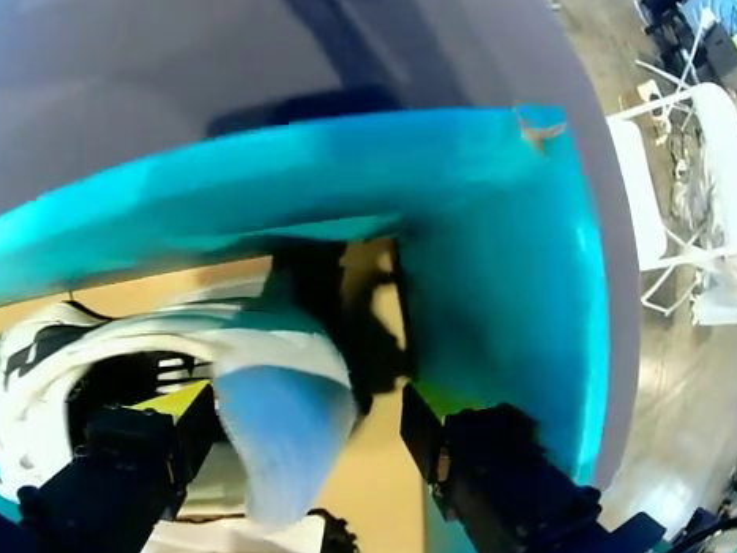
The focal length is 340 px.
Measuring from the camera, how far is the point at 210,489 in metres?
0.169

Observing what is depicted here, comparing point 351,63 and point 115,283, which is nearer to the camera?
point 115,283

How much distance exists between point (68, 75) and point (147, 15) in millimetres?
84

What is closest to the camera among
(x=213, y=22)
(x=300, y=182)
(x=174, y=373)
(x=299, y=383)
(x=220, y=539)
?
(x=300, y=182)

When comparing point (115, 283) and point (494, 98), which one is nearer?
point (115, 283)

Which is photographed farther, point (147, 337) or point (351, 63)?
point (351, 63)

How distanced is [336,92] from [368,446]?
0.221 meters

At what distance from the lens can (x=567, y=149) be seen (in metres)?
0.054

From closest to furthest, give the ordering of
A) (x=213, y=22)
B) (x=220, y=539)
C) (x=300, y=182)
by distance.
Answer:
(x=300, y=182) → (x=220, y=539) → (x=213, y=22)

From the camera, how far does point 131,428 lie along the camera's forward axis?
59 mm

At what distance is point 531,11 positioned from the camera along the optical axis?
0.215 metres

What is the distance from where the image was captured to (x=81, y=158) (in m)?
0.157

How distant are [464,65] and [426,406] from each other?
8.88 inches

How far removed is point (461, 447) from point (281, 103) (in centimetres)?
19.9

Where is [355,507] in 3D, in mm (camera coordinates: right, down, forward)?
(-1, 157, 188)

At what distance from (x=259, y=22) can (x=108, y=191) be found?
214mm

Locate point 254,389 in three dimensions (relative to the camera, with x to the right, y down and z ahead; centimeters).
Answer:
(-2.5, 2.6, 6.9)

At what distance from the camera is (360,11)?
18.8 cm

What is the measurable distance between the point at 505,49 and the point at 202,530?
0.419 metres

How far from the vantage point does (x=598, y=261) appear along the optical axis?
0.057m

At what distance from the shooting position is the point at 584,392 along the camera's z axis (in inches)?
2.27

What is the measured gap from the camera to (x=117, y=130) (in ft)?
0.530

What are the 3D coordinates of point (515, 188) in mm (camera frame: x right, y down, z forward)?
(35, -20, 71)
